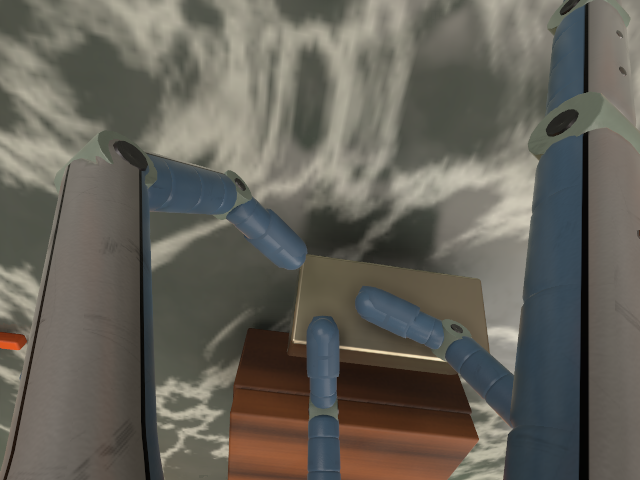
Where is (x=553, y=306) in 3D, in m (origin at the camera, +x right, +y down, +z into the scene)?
(0.030, 0.009, 0.044)

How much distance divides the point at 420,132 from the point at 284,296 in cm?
14.5

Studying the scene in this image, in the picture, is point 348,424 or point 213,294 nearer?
point 348,424

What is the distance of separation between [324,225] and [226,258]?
72 mm

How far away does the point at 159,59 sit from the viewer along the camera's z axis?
16.9 centimetres

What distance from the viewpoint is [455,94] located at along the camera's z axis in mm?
176

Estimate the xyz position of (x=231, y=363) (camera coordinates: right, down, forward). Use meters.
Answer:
(-0.076, 0.106, 0.296)

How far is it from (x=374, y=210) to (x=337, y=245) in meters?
0.03

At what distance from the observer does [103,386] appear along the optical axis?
40 millimetres

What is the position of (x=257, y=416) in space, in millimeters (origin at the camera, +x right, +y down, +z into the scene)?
(-37, 105, 205)

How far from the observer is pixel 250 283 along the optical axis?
24.7 centimetres

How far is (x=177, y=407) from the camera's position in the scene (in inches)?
13.15

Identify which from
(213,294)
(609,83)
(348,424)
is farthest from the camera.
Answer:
(213,294)

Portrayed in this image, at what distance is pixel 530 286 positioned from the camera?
0.162 ft

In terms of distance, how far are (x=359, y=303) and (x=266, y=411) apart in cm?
11.0

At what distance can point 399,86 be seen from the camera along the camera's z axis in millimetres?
174

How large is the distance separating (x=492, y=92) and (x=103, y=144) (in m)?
0.18

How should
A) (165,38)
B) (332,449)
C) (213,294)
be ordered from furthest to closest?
(213,294)
(165,38)
(332,449)

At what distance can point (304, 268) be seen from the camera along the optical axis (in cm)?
17.8

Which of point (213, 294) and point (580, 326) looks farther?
point (213, 294)

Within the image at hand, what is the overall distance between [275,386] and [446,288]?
12.4 centimetres

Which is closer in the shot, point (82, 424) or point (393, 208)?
point (82, 424)

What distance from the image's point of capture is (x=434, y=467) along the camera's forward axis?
234 mm
